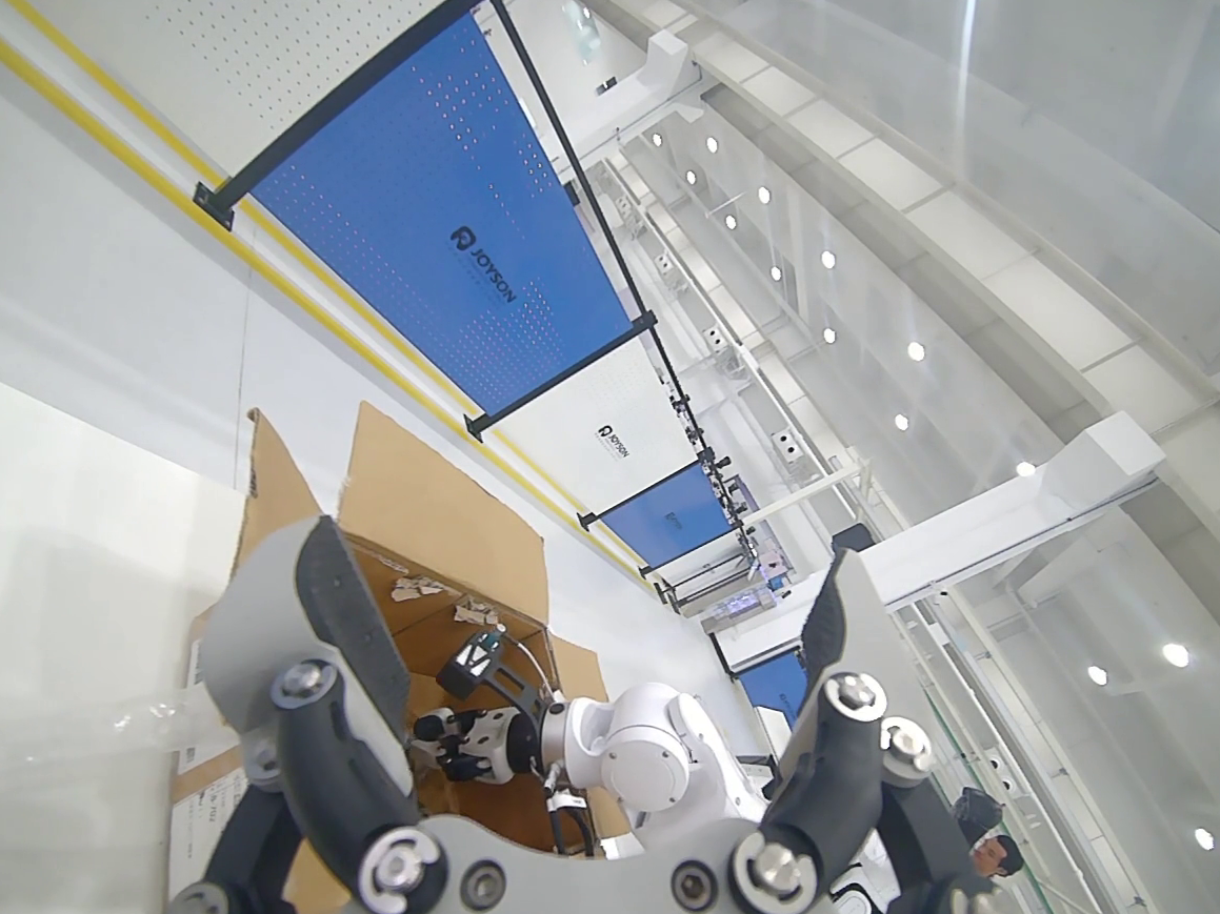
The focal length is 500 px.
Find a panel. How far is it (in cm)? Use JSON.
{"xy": [442, 240], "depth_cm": 195.3}
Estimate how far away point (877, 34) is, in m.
6.96
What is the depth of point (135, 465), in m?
0.41
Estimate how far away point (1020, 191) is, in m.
6.29
